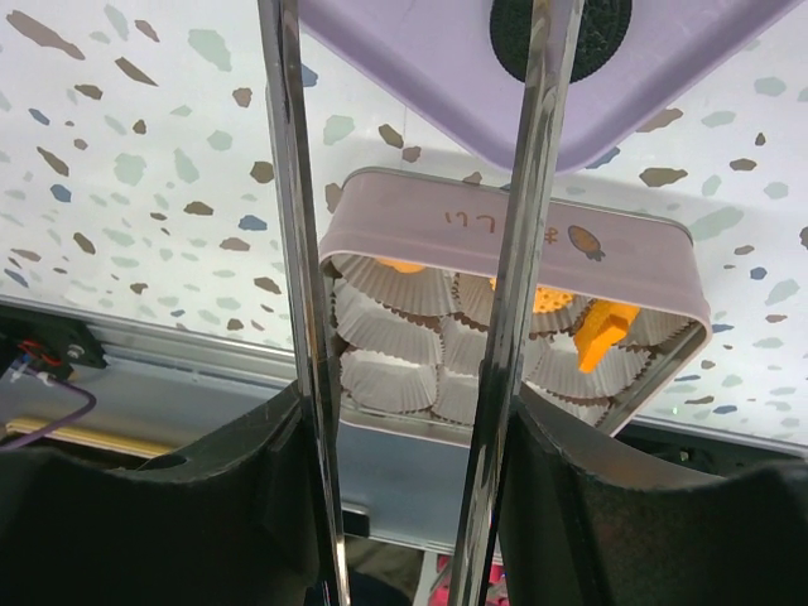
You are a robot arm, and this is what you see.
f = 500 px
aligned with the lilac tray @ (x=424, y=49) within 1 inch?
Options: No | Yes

No

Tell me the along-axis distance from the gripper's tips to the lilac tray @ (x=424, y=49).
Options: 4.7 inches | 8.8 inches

4.7 inches

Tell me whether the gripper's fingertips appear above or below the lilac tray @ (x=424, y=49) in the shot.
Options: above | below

below

